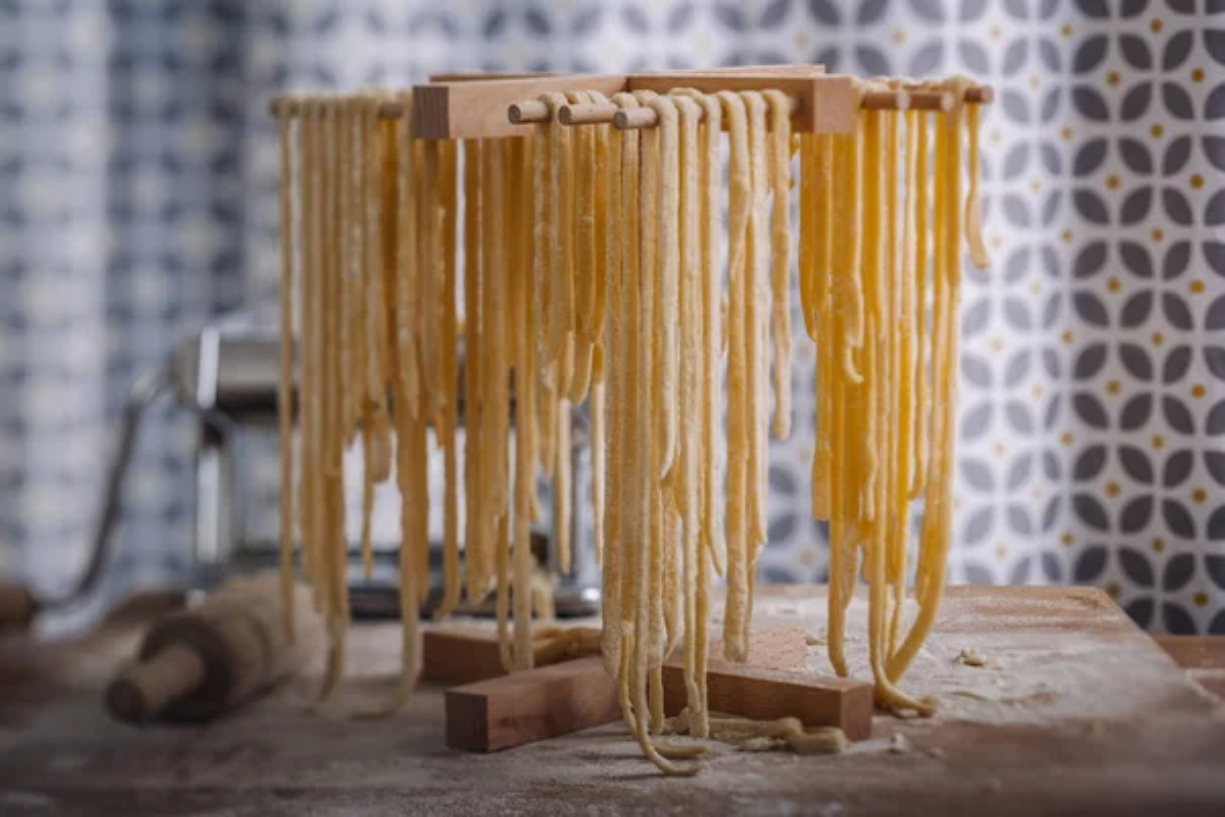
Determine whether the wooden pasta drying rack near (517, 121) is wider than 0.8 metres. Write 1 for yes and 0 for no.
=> 0
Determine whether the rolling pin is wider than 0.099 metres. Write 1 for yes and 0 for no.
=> 0
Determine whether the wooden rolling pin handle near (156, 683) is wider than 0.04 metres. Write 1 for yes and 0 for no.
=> 0
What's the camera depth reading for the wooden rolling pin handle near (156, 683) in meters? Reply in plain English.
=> I'd say 1.28 metres.
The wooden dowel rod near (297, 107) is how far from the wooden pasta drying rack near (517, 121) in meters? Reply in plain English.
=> Somewhere around 0.20 metres.
